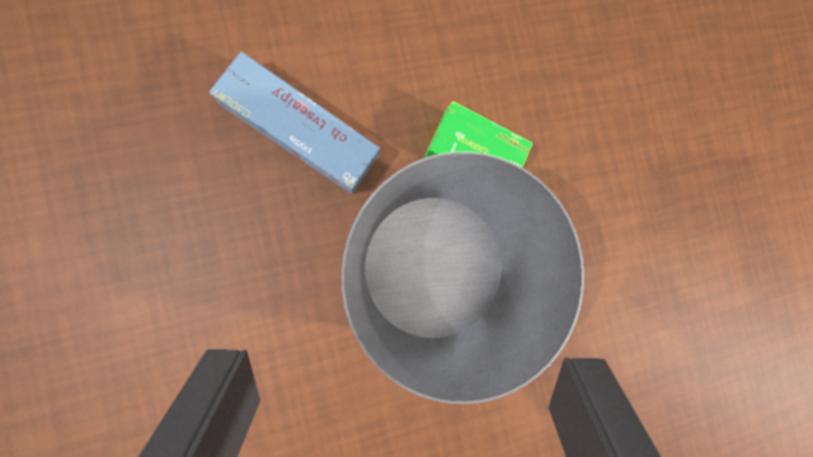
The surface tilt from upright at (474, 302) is 90 deg.
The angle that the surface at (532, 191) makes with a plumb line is 9 deg.
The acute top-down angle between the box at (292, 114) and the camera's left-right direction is 33 deg.
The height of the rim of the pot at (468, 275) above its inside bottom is 0.069 m.
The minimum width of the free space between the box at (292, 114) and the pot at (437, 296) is 0.021 m.
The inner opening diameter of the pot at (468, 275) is 0.115 m.
